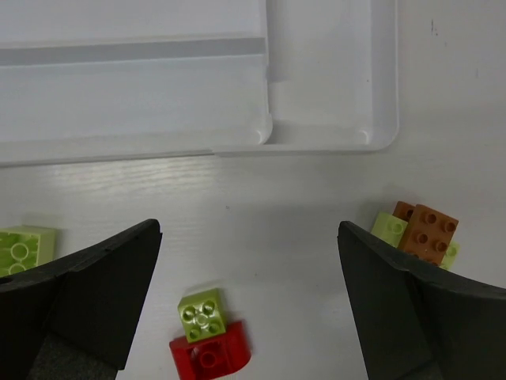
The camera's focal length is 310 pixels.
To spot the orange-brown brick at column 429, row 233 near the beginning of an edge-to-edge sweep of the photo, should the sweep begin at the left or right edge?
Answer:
Right
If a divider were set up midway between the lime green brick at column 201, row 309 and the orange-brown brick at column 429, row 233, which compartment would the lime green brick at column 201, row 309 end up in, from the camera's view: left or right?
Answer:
Left
